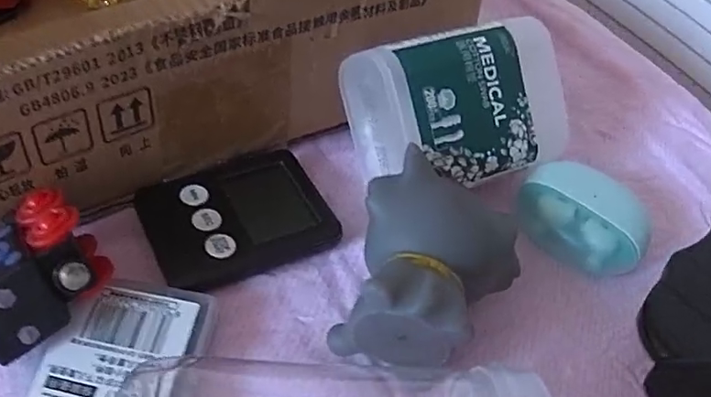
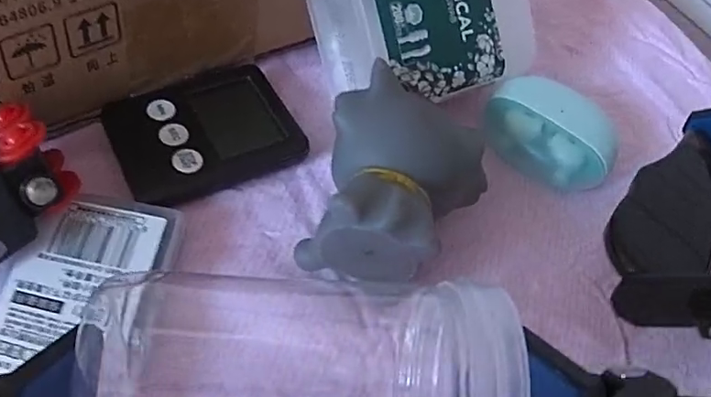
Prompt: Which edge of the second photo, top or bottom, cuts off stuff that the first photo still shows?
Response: top

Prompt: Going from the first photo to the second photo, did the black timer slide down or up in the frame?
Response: up

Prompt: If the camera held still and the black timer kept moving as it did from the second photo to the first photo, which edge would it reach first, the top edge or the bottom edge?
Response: the bottom edge

